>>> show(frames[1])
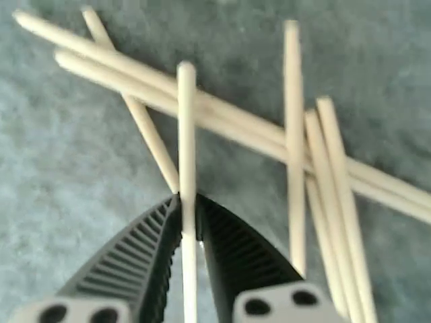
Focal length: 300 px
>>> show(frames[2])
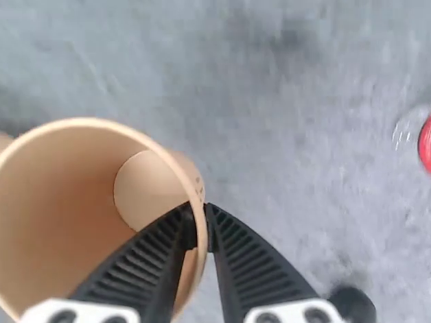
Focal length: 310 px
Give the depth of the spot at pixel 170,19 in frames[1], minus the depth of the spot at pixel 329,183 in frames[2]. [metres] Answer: -0.181m
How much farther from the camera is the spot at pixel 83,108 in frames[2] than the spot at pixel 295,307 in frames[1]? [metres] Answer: 0.171m
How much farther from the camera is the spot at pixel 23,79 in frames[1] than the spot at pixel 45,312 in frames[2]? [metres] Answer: 0.048m
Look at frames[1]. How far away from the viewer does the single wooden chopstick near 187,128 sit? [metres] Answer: 0.114m
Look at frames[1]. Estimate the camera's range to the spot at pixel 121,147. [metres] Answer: 0.126m
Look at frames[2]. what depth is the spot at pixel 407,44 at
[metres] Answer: 0.281m
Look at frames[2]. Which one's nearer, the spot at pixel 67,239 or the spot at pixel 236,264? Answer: The spot at pixel 236,264
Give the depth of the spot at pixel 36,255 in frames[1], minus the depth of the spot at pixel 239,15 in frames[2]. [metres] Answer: -0.103m
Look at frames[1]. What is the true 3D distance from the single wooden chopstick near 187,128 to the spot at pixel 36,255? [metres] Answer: 0.103m
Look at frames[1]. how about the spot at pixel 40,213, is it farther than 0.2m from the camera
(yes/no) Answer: No
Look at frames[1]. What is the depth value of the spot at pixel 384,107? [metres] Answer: 0.114m
